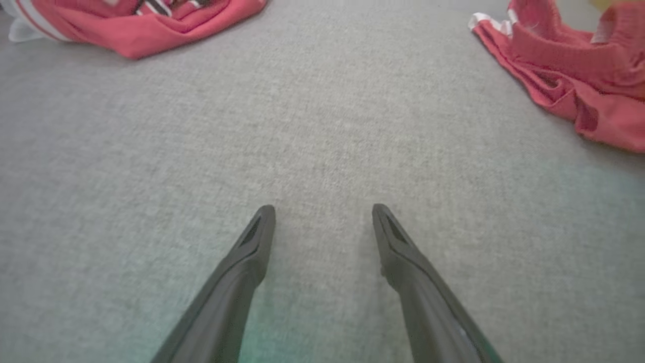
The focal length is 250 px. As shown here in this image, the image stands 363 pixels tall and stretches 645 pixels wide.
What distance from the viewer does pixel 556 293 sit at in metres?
0.097

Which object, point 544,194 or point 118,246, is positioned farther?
point 544,194

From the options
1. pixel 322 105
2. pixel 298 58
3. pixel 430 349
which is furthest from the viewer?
pixel 298 58

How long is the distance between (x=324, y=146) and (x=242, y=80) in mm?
71

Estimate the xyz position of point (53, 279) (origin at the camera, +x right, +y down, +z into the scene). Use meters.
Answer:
(-0.101, 0.032, 0.087)

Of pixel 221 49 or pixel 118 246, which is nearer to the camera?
pixel 118 246

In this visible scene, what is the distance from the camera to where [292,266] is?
0.095 m

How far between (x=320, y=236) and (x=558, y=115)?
0.577 ft

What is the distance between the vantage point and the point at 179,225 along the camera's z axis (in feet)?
0.328

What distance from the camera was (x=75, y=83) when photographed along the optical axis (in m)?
0.139

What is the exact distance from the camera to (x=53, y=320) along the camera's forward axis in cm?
8.0

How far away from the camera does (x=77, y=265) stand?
90 mm

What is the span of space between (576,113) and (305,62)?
0.175 m

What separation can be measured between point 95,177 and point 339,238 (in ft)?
0.371

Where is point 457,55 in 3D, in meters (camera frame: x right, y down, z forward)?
(0.105, -0.108, 0.189)

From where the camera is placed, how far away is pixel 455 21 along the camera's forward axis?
24.2 centimetres

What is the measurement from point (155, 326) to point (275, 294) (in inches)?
1.64

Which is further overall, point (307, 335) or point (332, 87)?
point (332, 87)

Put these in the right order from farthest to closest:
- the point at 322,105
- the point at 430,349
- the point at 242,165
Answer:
the point at 322,105
the point at 242,165
the point at 430,349

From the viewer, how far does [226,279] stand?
0.231ft

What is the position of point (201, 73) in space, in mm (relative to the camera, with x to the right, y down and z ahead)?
(-75, -74, 150)

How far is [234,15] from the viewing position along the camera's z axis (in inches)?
7.28

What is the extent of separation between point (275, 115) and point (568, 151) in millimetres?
169
